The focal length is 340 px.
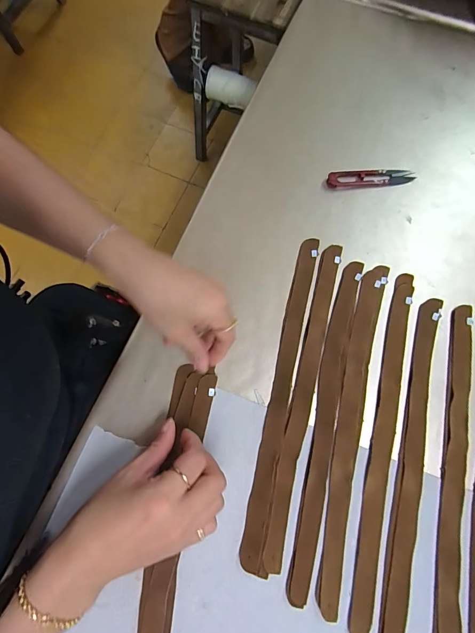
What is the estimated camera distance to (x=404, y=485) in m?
0.316

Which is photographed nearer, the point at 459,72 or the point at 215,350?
the point at 215,350

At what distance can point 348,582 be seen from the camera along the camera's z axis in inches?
11.84

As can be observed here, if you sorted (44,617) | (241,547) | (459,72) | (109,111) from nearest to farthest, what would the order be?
1. (44,617)
2. (241,547)
3. (459,72)
4. (109,111)

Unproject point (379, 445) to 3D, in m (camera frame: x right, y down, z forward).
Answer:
(0.135, 0.123, 0.326)

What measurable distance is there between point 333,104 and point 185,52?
1.049 m

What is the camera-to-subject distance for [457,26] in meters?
0.456

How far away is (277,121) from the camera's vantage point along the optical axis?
16.59 inches

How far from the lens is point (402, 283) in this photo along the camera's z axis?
1.201 feet

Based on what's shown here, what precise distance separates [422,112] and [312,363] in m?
0.342

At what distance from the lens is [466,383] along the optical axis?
1.098 feet

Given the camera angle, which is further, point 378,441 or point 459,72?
point 459,72

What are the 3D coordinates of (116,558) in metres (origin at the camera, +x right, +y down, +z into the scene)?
(-0.086, 0.171, 0.242)

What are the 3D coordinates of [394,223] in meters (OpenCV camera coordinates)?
(0.178, -0.106, 0.389)

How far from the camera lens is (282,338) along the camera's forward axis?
0.354 m

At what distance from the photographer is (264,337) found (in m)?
0.355

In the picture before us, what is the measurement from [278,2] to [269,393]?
0.893 meters

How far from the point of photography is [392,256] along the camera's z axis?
375 mm

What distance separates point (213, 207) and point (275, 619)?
15.94 inches

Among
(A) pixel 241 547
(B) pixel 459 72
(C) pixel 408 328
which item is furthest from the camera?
(B) pixel 459 72

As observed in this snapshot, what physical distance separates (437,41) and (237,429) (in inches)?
21.67

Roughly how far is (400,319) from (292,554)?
246mm

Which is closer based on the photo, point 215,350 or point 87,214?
point 87,214
